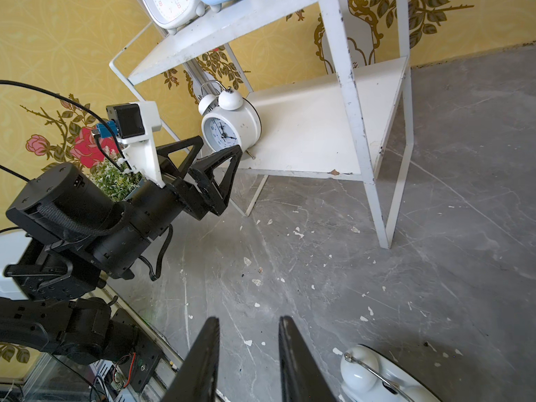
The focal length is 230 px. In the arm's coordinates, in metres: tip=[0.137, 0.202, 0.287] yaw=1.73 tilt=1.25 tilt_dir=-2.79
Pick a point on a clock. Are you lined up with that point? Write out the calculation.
Clock: at (230, 120)
Spot straight below the gripper: (347, 383)
Offset right in the picture ~ -0.056 m
Offset up in the picture ~ 0.265 m
Picture right, in the arm's axes = (cos(yaw), sin(yaw)) = (cos(1.73), sin(1.73)) = (-0.159, 0.987)
Picture up, in the arm's axes = (-sin(yaw), cos(yaw)) = (-0.987, -0.159)
Move = offset right * picture right + offset up * picture up = -0.056 * (-0.159, 0.987) + 0.265 * (-0.987, -0.159) = (-0.253, -0.097) m
Goal = tip + move = (0.137, 0.202) + (-0.253, -0.097) = (-0.116, 0.105) m
Length of the move = sqrt((-0.253)**2 + (-0.097)**2) = 0.271 m
Lined up (within 0.02 m)? 0.271 >= 0.02, so no
